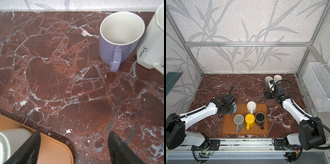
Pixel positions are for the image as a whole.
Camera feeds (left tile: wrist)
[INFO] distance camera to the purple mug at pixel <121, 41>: 0.26 m
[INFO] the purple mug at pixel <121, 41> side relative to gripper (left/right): right
